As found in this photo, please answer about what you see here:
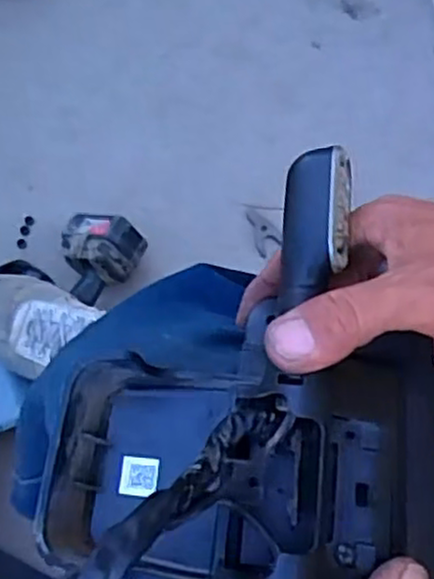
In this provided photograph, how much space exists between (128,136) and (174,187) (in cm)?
12.3

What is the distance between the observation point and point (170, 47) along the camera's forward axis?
3.861ft

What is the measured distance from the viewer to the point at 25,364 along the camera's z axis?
2.600 feet

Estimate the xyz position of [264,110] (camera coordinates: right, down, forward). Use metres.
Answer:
(0.079, -0.296, 1.148)

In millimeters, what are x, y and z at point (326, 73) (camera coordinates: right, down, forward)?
(182, -361, 1153)

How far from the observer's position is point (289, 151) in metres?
1.12

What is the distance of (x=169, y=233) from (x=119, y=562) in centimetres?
82.5

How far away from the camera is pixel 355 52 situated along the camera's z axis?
1150 millimetres

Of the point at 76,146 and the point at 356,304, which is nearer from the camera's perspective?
the point at 356,304

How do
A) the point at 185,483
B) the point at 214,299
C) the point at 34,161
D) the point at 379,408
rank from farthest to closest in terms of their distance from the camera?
the point at 34,161
the point at 214,299
the point at 379,408
the point at 185,483

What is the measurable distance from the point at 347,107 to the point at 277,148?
0.14 m

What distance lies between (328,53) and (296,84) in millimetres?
75

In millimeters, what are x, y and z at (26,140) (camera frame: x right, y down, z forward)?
(-294, -231, 1085)

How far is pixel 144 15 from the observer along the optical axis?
1.20 metres

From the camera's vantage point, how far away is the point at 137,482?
12.16 inches

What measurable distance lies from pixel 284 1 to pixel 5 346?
763mm

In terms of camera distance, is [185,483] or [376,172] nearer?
[185,483]

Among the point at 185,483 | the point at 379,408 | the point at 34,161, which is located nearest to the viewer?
the point at 185,483

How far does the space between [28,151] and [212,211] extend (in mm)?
300

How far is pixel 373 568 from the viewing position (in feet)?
0.91

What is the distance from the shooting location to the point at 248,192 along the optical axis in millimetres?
1073

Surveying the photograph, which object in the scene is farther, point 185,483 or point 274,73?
point 274,73

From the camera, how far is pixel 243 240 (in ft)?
3.41
